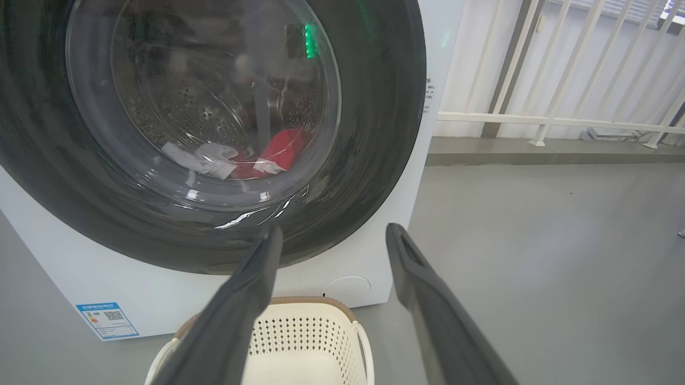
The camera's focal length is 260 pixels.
Weighing point [402, 91] against the drum at pixel [177, 112] for camera distance, the nearer is point [402, 91].
In camera coordinates, point [514, 152] has a depth of 148.6 centimetres.
Comparing point [169, 133] with point [397, 231], the nearer to the camera is point [397, 231].
From the viewpoint, point [227, 190] is farther than point [350, 155] by approximately 7.7 centimetres.
The depth of point [132, 248] is 34.9 centimetres.
